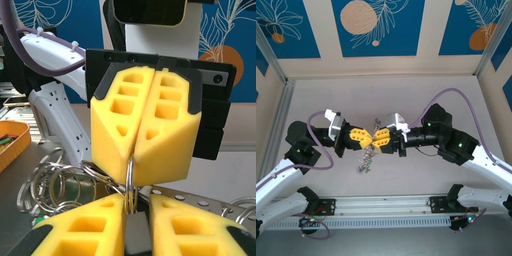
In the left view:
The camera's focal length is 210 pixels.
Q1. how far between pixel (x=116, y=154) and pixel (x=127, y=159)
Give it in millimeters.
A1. Approximately 6 mm.

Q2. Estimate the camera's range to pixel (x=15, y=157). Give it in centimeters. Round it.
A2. Somewhere near 69 cm.

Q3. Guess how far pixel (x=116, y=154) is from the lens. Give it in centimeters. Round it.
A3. Its depth is about 8 cm.

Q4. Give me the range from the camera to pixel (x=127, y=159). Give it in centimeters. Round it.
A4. About 7 cm from the camera.

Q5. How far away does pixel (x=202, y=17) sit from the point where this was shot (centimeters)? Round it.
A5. About 56 cm.

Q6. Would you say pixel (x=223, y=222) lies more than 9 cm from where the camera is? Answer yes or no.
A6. No

